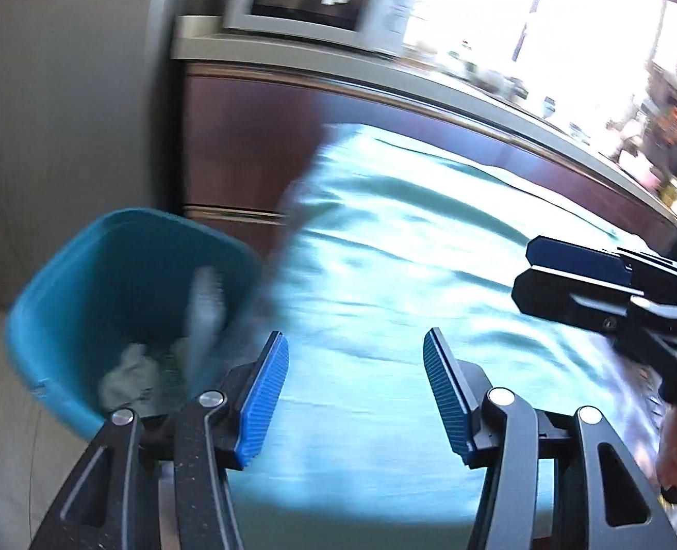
**Tell me how far into the scene the surface at [529, 451] sits, measured from the camera. Round it.**
5 centimetres

**is the camera less than 24 centimetres away from the surface at [449, 472]
Yes or no?**
Yes

**Roughly how far is the surface at [624, 266] from the surface at [513, 146] in the actual scene? Round it.**
66 centimetres

**closest to cam between the surface at [532, 102] and the surface at [624, 266]?**
The surface at [624, 266]

